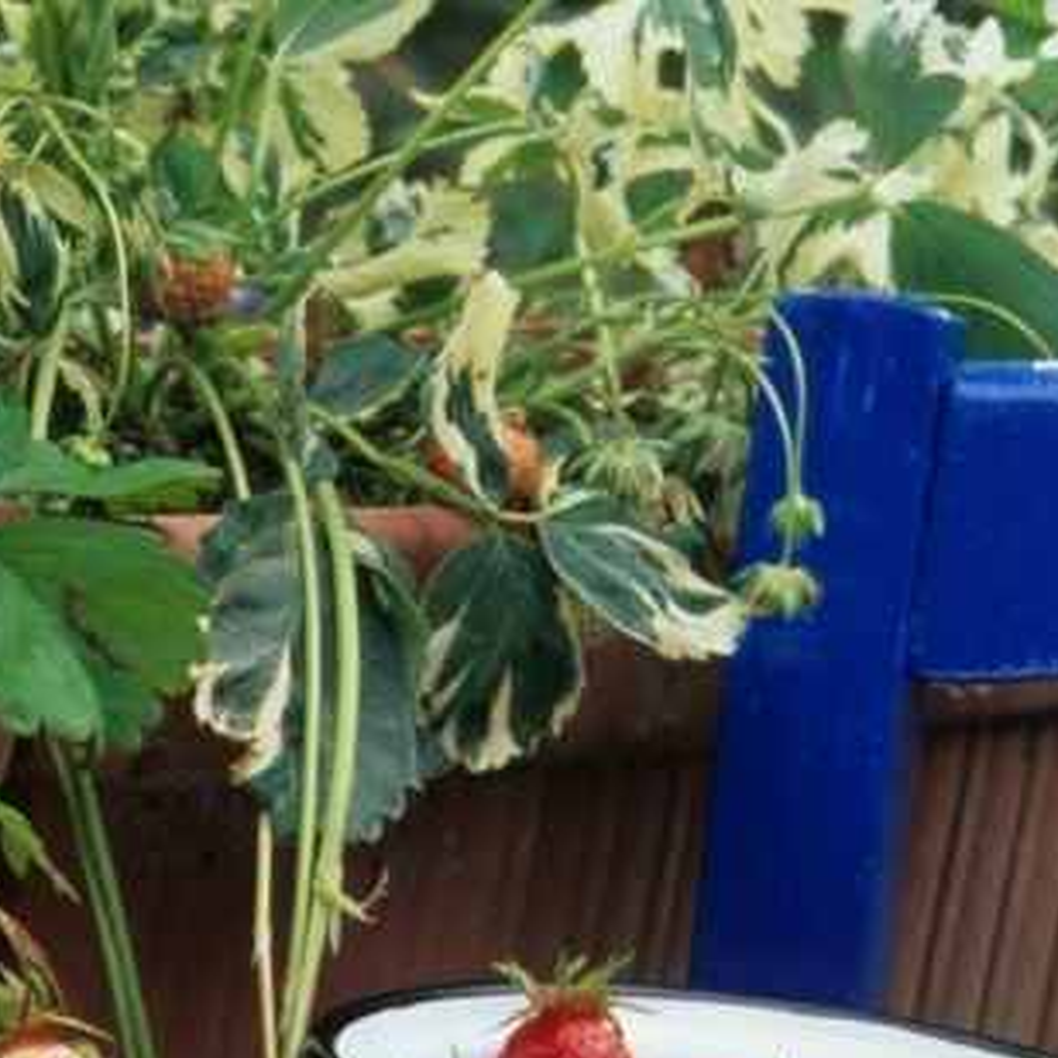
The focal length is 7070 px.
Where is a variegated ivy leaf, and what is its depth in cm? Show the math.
Pixel: (279, 668)
Opposite edges: (238, 506), (376, 833)
Size in the image = √((376 − 238)² + (833 − 506)²) = 355 px
Real size ≈ 5.9 cm
Distance from the camera = focal length × real size ÷ size in the image = 7070 × 5.9 ÷ 355 = 117.5 cm
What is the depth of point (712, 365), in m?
1.39
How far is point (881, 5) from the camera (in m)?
1.41
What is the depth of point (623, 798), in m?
1.31
